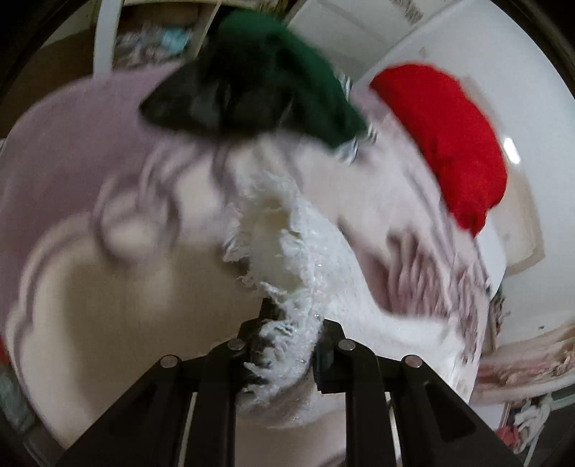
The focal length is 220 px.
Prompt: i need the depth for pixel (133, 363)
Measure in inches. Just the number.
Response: 5.4

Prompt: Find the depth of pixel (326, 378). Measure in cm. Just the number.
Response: 6.5

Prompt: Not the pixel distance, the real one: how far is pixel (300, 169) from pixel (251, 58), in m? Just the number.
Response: 0.183

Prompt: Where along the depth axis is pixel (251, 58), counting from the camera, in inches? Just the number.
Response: 8.4

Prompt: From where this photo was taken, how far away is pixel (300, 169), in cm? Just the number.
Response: 31.2

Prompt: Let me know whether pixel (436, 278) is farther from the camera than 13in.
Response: yes

